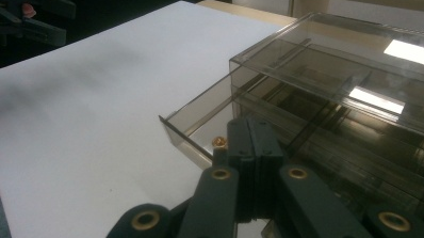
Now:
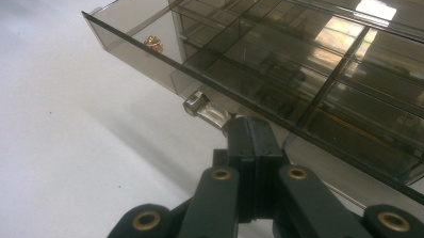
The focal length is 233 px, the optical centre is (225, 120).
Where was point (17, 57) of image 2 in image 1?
[85, 128]
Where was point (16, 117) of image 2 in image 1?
[80, 193]
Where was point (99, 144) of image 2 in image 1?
hidden
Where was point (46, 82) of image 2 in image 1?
[107, 156]
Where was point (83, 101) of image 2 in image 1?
[141, 179]
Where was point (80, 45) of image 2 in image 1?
[138, 117]
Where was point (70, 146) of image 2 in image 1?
hidden
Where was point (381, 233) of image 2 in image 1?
on the gripper
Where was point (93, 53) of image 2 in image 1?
[150, 126]
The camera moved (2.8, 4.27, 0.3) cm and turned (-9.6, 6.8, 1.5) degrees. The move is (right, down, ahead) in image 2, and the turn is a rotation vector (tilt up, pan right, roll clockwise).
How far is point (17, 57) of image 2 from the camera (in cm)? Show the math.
In image 1: (85, 128)
Lens distortion: small
With the camera's turn undone = (85, 128) rotated by (9.6, -6.8, -1.5) degrees = (43, 92)
Shift in y = 92 - 57 = 35 px
Pixels from centre = 92 - 120 = -28 px
Depth = (focal length * move down - pixels from centre * move ahead) / shift = (233 * 4.27 - (-28) * 0.3) / 35 = (994.91 - (-8.4)) / 35 = 1003.31 / 35 = 28.7 cm
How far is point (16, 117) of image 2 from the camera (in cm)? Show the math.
In image 1: (80, 193)
Lens distortion: small
With the camera's turn undone = (80, 193) rotated by (9.6, -6.8, -1.5) degrees = (47, 160)
Shift in y = 160 - 117 = 43 px
Pixels from centre = 160 - 120 = 40 px
Depth = (focal length * move down - pixels from centre * move ahead) / shift = (233 * 4.27 - 40 * 0.3) / 43 = (994.91 - 12) / 43 = 982.91 / 43 = 22.9 cm
